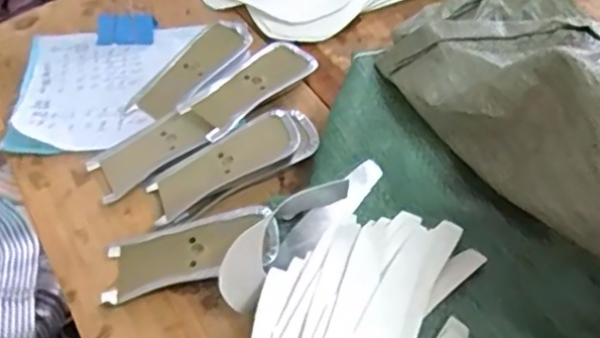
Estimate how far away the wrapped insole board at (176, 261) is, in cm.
41.5
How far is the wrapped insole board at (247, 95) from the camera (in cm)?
50.2
